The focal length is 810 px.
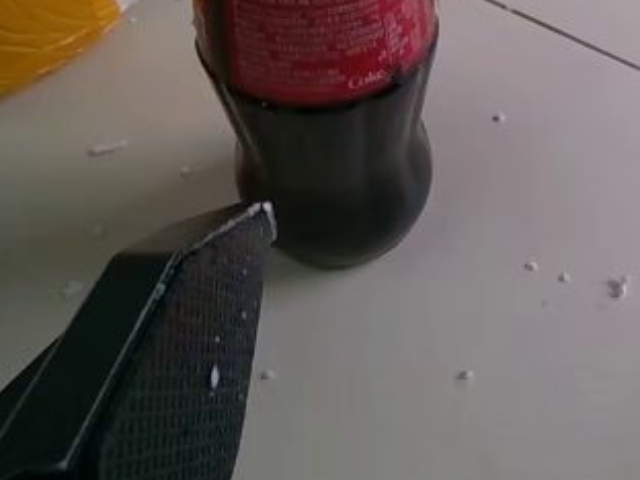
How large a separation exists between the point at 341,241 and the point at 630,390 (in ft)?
0.290

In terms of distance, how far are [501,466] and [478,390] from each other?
21mm

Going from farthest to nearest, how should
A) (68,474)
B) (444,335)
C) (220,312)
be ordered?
(444,335), (220,312), (68,474)

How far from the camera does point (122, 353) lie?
6.8cm

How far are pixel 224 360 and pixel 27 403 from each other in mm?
24

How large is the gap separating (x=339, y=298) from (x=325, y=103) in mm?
72

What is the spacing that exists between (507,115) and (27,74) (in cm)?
15.8

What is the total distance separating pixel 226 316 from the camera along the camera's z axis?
8.7 cm

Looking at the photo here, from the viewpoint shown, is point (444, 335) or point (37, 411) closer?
point (37, 411)

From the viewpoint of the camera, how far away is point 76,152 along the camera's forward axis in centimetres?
26.5

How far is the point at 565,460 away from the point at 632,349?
0.123 ft

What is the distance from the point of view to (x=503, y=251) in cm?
23.7

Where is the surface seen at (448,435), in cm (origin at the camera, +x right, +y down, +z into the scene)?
(3.3, 5.0, 21.0)

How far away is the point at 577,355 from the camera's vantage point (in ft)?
0.714

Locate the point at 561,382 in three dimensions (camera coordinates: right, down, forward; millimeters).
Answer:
(65, 38, 214)

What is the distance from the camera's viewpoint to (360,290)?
23.4cm

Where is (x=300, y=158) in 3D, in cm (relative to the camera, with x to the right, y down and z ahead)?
(-0.4, -2.0, 20.0)

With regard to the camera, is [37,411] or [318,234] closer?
[37,411]

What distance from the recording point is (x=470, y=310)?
0.748 ft

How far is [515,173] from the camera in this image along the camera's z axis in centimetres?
25.1

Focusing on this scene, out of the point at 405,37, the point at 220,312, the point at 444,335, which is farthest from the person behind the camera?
the point at 444,335

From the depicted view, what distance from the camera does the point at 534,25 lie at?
28.2 cm
